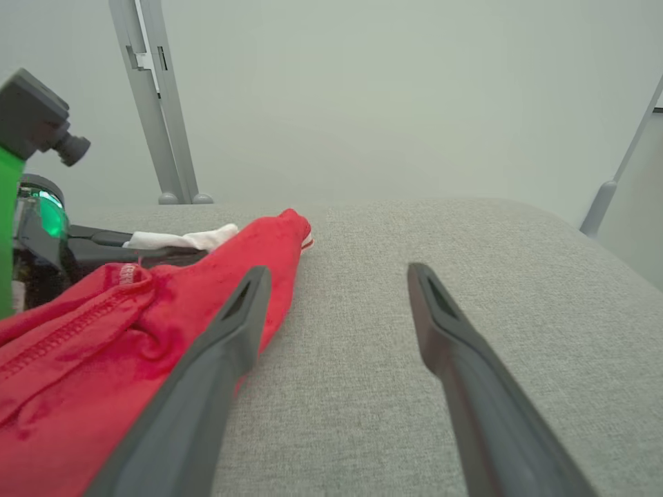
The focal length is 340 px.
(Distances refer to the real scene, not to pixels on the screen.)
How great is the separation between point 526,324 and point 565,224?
0.224 metres

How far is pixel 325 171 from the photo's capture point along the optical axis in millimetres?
701

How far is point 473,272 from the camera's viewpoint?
28.8 cm

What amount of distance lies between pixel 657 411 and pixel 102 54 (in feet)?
2.588

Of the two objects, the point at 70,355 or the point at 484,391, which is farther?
the point at 70,355

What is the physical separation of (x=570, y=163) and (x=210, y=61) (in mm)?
781

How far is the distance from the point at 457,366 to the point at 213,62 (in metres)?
0.638

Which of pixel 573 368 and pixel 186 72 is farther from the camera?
pixel 186 72

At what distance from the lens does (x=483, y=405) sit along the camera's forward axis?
6.3 centimetres

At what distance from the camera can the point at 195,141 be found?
63.2 cm

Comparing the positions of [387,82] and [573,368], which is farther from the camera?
[387,82]

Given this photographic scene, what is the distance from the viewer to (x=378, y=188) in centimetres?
73.9

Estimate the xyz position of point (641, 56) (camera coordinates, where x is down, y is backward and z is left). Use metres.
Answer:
(-0.380, -0.650, -0.611)

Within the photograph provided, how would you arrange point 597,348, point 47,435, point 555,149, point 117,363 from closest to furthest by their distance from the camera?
point 47,435, point 117,363, point 597,348, point 555,149

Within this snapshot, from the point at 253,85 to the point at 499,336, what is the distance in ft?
1.834

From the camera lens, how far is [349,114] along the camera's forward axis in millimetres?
642

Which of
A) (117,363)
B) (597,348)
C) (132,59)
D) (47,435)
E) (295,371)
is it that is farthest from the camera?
(132,59)

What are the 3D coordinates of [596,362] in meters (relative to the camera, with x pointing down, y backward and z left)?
(0.073, -0.215, -0.169)

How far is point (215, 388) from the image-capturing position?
0.070 metres

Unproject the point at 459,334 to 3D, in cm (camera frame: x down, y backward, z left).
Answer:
(2.0, -7.9, -2.9)

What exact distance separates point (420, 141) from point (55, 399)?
2.256 ft

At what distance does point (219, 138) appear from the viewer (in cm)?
63.5

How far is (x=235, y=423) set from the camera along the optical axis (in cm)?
17.2
